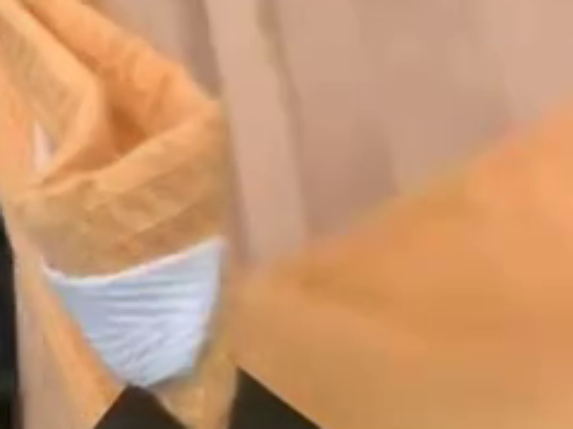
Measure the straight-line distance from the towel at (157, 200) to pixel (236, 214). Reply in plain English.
Between the towel at (157, 200) and pixel (236, 214), the distance is 40.3 cm.
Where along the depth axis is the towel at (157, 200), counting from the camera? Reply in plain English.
The towel at (157, 200) has a depth from the camera of 9.2 cm.
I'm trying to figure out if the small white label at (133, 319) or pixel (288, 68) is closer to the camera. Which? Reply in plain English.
Measured from the camera, the closer of the small white label at (133, 319) and pixel (288, 68) is the small white label at (133, 319).
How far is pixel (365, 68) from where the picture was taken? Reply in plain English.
The estimated depth of pixel (365, 68) from the camera is 49.3 cm.
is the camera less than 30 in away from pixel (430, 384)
Yes.
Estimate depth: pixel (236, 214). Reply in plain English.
In this image, the depth of pixel (236, 214) is roughly 49.5 cm.
